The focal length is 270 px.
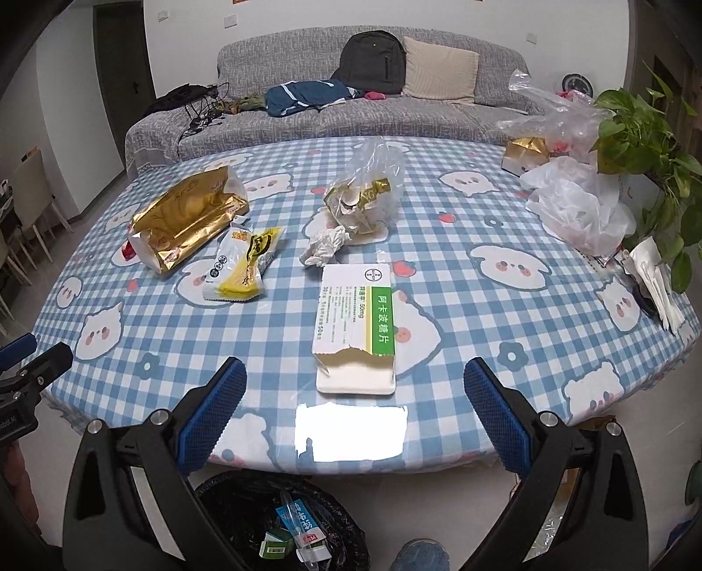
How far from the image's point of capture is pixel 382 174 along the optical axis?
0.894ft

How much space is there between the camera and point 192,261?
0.952 feet

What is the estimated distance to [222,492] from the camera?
0.959 ft

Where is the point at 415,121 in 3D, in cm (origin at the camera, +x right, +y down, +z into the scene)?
(21.6, -61.4, 86.2)

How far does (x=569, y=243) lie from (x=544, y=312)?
165 millimetres

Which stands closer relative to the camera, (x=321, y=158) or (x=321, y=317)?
(x=321, y=317)

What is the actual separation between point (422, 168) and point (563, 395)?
406mm

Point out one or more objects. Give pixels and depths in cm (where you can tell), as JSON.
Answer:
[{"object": "crumpled tissue", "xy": [325, 246], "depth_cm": 25.4}, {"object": "yellow snack packet", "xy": [244, 264], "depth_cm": 27.8}, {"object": "potted plant", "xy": [645, 145]}, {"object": "checked tablecloth", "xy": [461, 272], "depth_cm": 27.1}, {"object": "gold foil bag", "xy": [189, 220], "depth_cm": 30.9}, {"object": "torn medicine box", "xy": [358, 325], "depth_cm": 20.5}]

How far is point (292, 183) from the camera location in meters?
0.402

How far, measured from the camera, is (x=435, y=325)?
0.758 feet

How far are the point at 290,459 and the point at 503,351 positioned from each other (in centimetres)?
19.6

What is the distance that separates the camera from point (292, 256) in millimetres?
289

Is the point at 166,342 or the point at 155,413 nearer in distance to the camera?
the point at 155,413

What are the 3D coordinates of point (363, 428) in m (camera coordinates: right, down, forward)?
(0.004, 0.102, 0.175)

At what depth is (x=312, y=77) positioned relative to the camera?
1.138 m

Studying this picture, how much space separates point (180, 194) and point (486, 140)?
3.535 feet

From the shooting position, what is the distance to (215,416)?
77 millimetres

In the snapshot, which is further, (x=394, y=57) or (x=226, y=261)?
(x=394, y=57)
